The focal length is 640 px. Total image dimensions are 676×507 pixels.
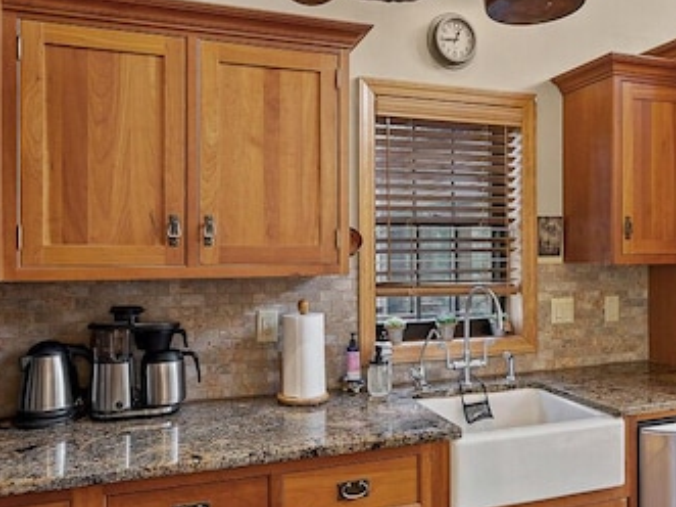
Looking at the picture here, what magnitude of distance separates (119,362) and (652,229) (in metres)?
2.13

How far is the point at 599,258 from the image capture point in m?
2.64

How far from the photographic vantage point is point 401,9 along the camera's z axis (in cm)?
264

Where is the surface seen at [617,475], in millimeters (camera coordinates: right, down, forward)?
(965, 761, 2152)

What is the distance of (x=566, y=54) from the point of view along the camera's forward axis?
2.87 m

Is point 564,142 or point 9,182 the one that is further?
point 564,142

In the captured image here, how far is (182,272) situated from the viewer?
2.06 m

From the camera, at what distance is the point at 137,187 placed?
2.03 meters

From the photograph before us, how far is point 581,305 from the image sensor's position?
2.90m

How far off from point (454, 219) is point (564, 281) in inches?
24.0

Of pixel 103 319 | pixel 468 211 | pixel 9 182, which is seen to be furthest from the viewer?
pixel 468 211

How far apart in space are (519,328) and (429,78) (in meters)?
1.16

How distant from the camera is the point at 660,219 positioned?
2633 millimetres

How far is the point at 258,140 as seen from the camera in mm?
2131

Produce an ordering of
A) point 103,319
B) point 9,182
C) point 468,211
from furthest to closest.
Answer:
point 468,211 > point 103,319 > point 9,182

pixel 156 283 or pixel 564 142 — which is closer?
pixel 156 283

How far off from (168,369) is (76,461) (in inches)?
18.8

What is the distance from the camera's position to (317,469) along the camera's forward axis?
6.01 feet

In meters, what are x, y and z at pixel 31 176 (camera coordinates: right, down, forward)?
(-0.89, -0.23, 1.94)

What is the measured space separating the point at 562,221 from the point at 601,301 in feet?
1.41

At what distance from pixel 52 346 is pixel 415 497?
4.04ft

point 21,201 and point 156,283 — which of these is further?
point 156,283

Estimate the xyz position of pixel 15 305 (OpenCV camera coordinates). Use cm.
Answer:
(-107, 17, 222)
